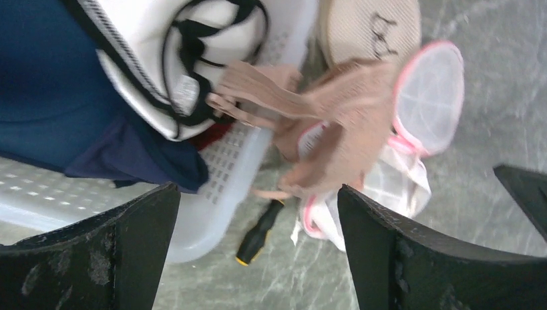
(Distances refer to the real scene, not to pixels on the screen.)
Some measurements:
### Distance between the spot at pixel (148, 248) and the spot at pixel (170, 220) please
Best guess: 26 mm.

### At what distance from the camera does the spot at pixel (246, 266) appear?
It's about 348 mm away.

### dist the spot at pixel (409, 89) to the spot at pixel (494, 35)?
Roughly 222 mm.

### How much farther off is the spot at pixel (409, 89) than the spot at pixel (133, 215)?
Close to 289 mm.

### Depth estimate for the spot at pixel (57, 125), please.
Roughly 198 mm.

